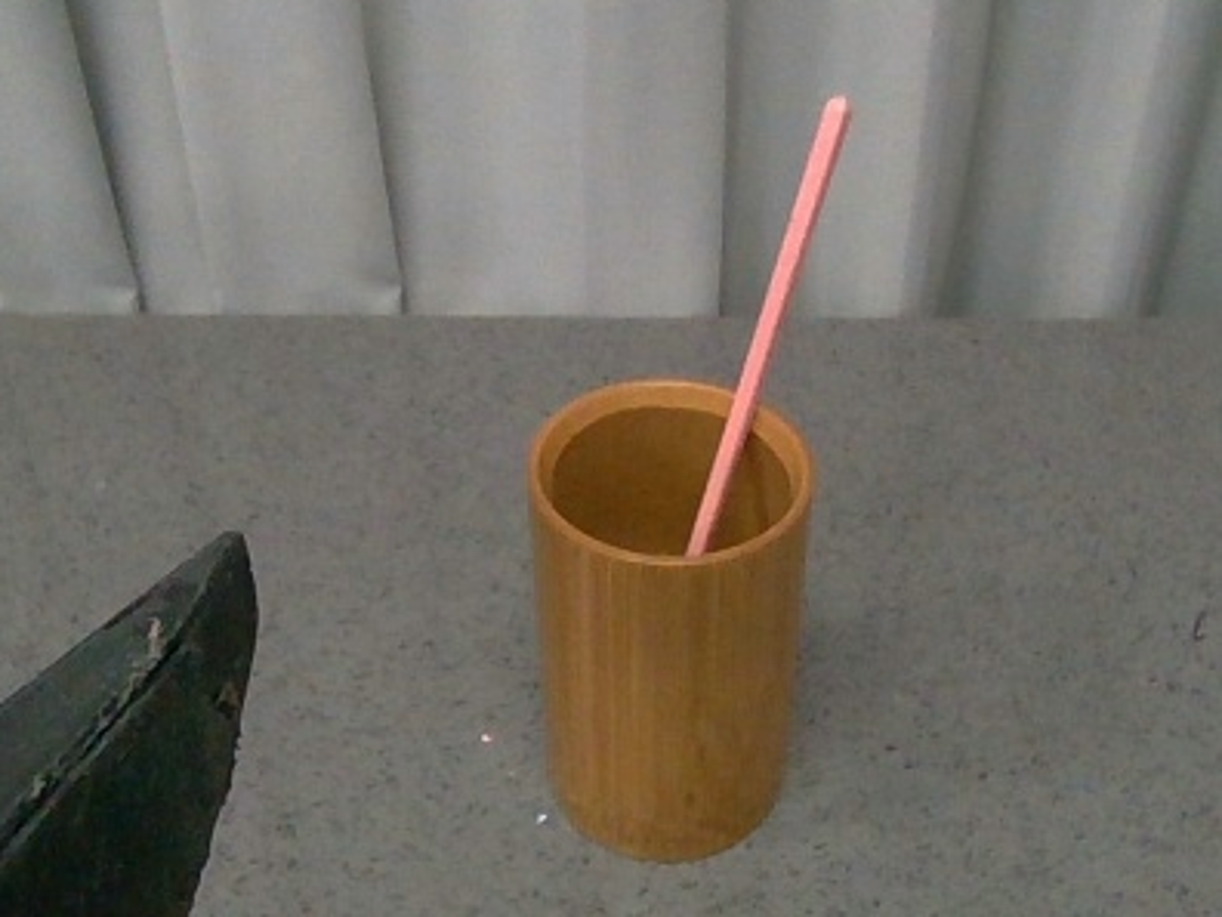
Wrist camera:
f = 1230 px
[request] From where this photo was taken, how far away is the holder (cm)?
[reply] 33.2cm.
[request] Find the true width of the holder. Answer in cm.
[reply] 7.5cm.
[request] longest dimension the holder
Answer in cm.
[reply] 14.9cm.
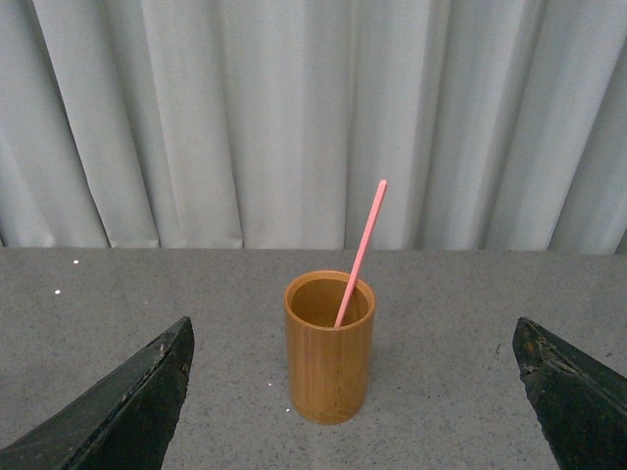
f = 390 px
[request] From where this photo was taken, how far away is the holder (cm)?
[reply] 33.7cm.
